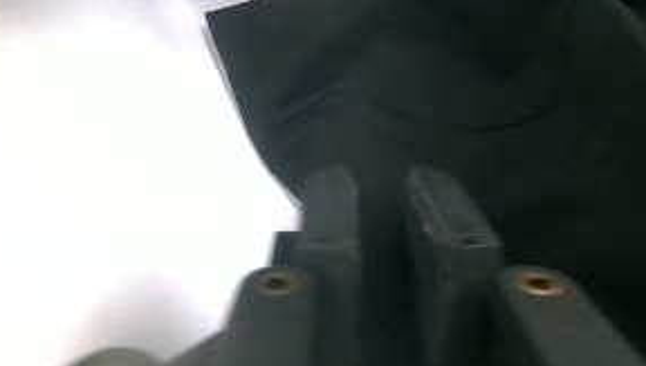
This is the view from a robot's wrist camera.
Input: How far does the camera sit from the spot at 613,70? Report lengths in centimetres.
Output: 12.0 centimetres.
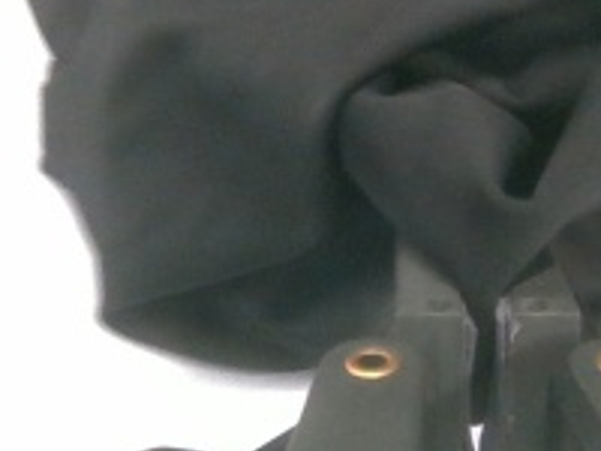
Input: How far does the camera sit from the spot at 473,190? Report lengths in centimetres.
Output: 10.2 centimetres.
